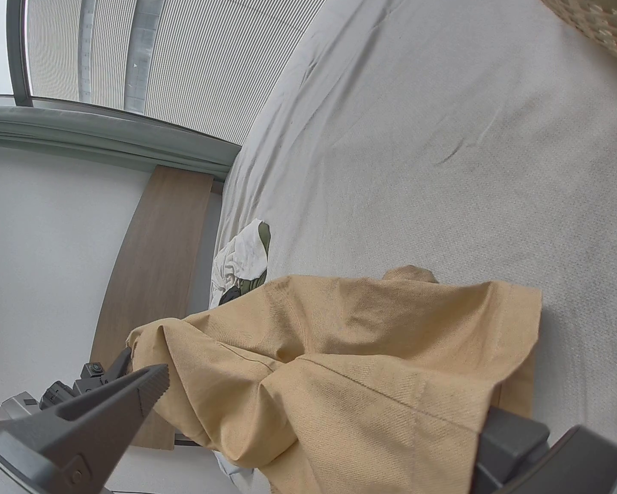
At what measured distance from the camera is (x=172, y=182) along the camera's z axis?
1.17m

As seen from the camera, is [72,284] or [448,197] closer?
[448,197]

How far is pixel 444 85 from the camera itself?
18.4 cm

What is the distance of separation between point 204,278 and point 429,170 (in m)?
1.08

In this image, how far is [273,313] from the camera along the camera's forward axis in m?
0.23

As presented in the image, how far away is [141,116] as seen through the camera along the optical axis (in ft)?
3.18

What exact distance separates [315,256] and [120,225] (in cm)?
119.1

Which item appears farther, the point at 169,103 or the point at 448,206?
the point at 169,103

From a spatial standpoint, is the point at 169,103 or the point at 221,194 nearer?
the point at 169,103

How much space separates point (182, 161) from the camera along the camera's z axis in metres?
1.17

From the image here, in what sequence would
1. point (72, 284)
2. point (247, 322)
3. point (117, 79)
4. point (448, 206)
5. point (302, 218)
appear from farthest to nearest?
point (117, 79) > point (72, 284) > point (302, 218) > point (247, 322) > point (448, 206)

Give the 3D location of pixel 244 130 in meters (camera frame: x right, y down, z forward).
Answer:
(-0.353, -0.689, 1.189)

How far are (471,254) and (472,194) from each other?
0.153ft

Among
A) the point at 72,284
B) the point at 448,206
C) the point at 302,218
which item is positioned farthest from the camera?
the point at 72,284

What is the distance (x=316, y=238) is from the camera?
337mm

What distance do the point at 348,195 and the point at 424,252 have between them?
0.14 metres

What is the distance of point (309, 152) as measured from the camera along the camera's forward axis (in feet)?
1.35

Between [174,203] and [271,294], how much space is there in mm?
1168

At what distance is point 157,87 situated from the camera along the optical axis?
0.87 m

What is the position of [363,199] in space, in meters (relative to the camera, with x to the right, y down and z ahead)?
(0.067, -0.057, 0.267)

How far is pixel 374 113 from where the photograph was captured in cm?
27.2

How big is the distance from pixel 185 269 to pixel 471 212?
3.601 feet

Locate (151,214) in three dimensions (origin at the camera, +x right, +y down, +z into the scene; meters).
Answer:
(-0.832, -0.183, 1.007)
